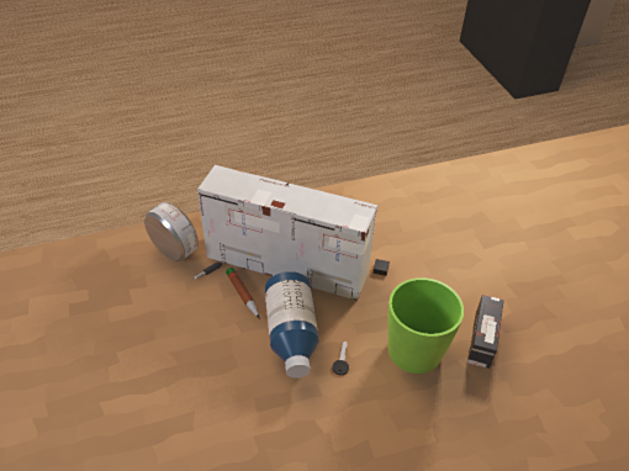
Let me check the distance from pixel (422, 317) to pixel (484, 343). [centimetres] Roughly 9 centimeters
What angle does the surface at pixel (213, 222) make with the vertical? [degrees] Roughly 0°
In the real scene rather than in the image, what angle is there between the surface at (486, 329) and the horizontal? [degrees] Roughly 0°
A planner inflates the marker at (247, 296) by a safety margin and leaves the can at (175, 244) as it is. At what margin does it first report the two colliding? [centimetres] Roughly 6 centimeters
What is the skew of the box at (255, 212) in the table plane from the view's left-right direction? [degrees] Roughly 19°
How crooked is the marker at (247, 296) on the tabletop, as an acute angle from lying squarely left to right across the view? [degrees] Roughly 61°
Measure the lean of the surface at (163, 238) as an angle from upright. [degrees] Roughly 0°
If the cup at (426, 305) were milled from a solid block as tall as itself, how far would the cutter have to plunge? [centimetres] Roughly 9 centimeters
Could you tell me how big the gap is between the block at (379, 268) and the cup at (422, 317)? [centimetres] Roughly 9 centimeters
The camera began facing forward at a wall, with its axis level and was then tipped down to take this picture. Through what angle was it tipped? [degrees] Roughly 45°
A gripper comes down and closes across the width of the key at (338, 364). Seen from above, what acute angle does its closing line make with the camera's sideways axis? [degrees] Roughly 0°
